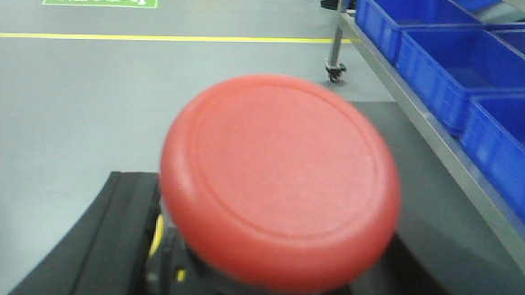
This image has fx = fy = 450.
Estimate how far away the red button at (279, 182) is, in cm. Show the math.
Real span ≈ 4.4 cm
Edges: (162, 154), (397, 212)
Span in pixels = √((397 − 162)² + (212 − 154)²) = 242 px
Depth = focal length × real span / span in pixels = 450 × 4.4 / 242 = 8.2 cm
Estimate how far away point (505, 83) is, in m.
1.514
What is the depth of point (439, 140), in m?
1.296
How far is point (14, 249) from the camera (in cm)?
135.6
